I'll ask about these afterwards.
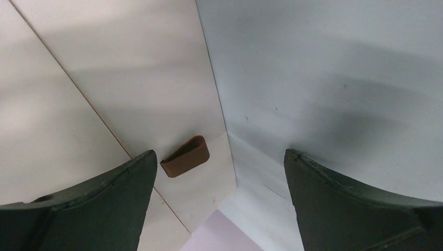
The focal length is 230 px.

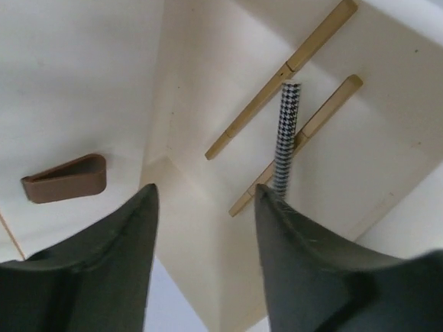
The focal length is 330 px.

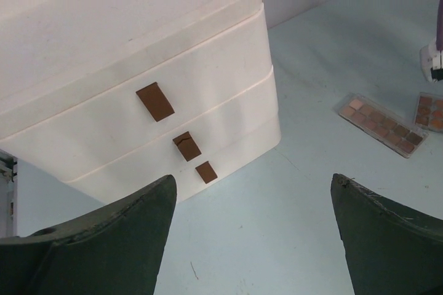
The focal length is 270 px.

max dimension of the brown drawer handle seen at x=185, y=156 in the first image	1.4 inches
